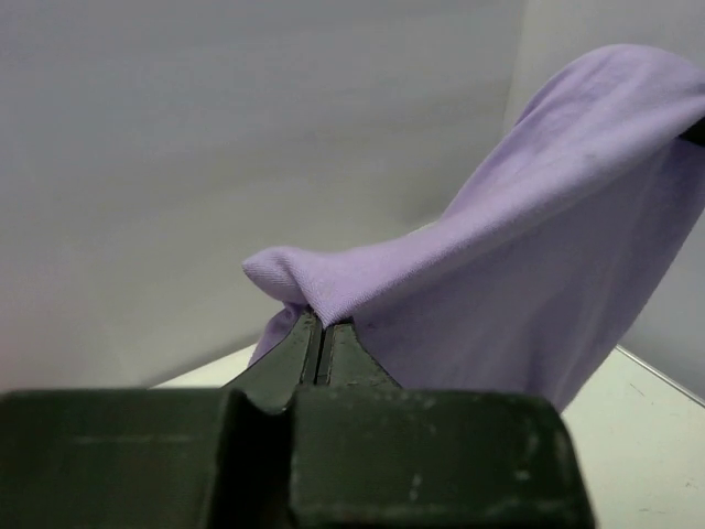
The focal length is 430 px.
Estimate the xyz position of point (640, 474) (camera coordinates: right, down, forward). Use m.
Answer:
(0.418, 0.290, 0.603)

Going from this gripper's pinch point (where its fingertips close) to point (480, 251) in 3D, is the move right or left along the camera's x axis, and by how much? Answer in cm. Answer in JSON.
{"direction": "right", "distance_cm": 6.0}

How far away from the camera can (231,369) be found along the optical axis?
0.770 m

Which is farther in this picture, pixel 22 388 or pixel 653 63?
pixel 22 388

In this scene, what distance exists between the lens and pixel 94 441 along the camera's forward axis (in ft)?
0.107

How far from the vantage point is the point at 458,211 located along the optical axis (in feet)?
0.594

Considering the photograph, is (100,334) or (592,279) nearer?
(592,279)

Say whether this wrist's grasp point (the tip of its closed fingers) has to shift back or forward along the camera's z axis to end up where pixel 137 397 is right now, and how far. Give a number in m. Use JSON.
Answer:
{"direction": "back", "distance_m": 0.114}

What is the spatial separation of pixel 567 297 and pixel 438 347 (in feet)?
0.268

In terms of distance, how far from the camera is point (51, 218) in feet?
1.752

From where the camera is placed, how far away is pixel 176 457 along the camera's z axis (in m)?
0.032

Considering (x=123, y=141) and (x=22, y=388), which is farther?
(x=22, y=388)

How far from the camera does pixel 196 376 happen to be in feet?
2.501

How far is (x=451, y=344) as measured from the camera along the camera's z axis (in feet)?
0.626

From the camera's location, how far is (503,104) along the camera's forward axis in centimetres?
86.0

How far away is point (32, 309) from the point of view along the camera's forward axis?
0.579 m

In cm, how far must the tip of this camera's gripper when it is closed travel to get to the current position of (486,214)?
7.4

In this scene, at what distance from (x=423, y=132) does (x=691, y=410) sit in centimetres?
63.3

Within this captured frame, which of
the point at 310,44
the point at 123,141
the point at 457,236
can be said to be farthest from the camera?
the point at 310,44

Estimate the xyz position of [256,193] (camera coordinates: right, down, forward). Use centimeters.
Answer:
(-13.6, -11.6, 66.9)

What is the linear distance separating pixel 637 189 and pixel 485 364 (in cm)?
11.9

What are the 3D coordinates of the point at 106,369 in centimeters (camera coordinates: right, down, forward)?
(-38.3, 16.3, 69.1)

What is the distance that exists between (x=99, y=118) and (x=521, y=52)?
731 millimetres

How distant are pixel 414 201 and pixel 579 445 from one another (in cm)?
50.8

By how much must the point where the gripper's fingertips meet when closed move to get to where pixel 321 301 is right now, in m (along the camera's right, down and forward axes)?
(-0.002, -0.007, -0.019)

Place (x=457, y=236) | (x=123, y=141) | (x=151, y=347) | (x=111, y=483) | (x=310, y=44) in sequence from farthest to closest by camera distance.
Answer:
(x=151, y=347)
(x=310, y=44)
(x=123, y=141)
(x=457, y=236)
(x=111, y=483)

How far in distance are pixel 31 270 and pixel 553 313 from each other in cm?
61.1
